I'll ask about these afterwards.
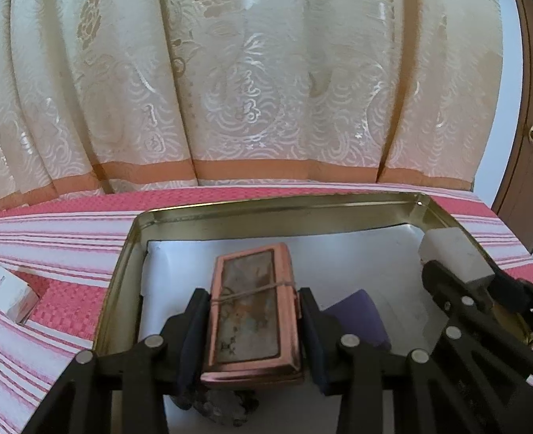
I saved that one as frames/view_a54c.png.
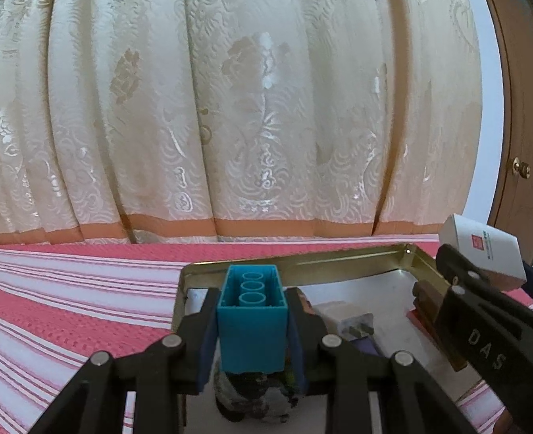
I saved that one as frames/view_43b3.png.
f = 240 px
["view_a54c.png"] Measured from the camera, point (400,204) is 23 centimetres away.
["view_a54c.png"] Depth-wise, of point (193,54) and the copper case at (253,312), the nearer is the copper case at (253,312).
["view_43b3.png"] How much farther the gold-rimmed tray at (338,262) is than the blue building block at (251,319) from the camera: 17 centimetres.
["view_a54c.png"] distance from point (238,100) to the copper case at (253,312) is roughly 25 centimetres
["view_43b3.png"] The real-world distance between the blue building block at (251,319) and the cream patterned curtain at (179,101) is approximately 28 centimetres.
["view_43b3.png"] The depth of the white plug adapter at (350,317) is 17 centimetres.
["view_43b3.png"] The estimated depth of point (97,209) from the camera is 32 centimetres.
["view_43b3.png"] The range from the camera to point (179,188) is 33 centimetres.
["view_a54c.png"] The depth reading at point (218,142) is 30 centimetres.
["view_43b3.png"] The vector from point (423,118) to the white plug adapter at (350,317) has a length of 33 centimetres.
